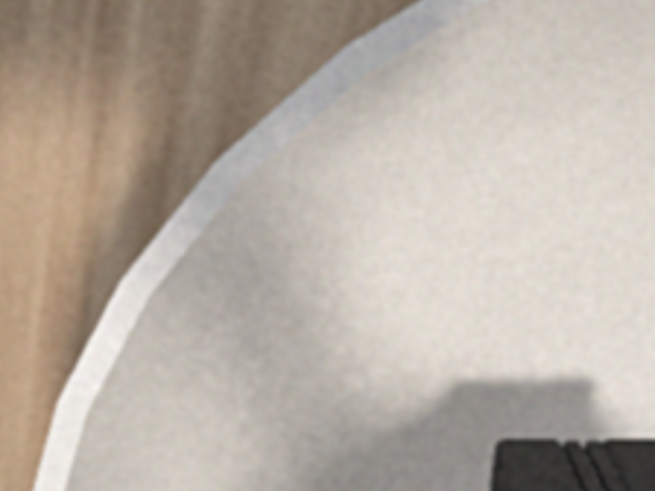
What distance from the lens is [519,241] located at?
14.5 centimetres

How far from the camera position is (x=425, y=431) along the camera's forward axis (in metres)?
0.158

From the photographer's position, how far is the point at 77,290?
14.6 cm

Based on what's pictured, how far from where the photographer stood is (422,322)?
14.9 cm

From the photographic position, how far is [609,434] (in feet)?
0.530

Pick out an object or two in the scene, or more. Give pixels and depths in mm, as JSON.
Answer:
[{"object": "bowl", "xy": [562, 273], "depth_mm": 148}]

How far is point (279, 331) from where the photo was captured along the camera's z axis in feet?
0.444

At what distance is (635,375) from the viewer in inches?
6.19
